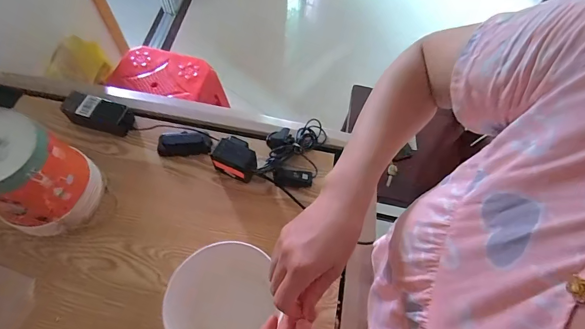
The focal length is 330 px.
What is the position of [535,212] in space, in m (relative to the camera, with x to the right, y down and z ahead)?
(0.161, 0.032, 0.220)

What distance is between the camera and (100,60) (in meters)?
1.196

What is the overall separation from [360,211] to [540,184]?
14.3 cm

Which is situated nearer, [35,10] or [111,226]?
[111,226]

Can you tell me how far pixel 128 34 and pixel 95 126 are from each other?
76.26 inches

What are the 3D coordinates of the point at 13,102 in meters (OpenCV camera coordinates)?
(-0.619, -0.138, 0.739)

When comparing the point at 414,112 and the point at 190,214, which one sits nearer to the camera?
the point at 414,112

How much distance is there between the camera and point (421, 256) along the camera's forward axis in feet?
0.945

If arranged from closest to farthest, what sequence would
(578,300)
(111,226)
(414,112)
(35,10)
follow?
(578,300) → (414,112) → (111,226) → (35,10)

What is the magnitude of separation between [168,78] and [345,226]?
3.003ft

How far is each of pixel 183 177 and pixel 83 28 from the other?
3.225ft

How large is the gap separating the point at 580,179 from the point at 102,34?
5.008 ft

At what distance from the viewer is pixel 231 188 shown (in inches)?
26.53

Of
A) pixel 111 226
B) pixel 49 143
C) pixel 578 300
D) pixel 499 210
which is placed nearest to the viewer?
pixel 578 300

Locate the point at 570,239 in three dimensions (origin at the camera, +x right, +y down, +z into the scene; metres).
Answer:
(0.167, 0.045, 0.200)

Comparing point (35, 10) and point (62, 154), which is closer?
point (62, 154)

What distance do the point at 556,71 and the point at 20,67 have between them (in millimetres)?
1651

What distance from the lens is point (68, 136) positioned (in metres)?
0.705

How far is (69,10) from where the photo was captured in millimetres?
1208

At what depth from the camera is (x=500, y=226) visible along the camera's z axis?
0.238m

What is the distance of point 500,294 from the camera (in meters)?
0.228

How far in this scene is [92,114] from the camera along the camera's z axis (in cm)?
68.7

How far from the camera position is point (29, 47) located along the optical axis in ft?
4.145
